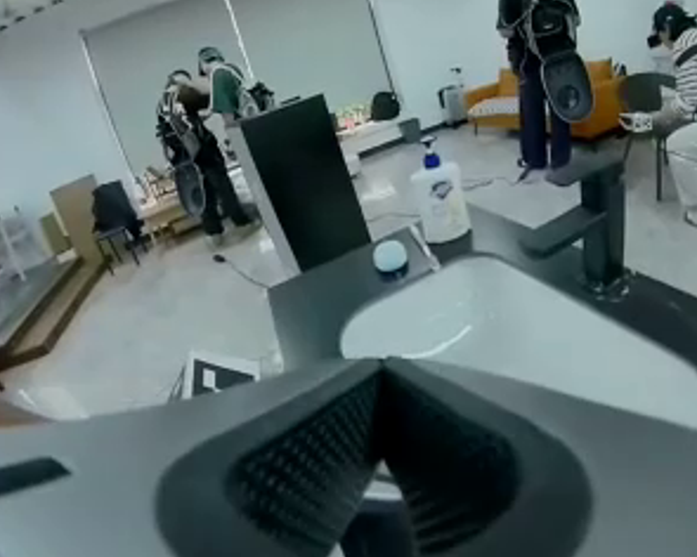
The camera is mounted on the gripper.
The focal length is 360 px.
Checking: how far is the surface at (346,239) from my camera right now in meters? Digits only. -> 1.52
Find the black faucet. Give the pixel, then the depth in meters. -> (598,234), 0.37m
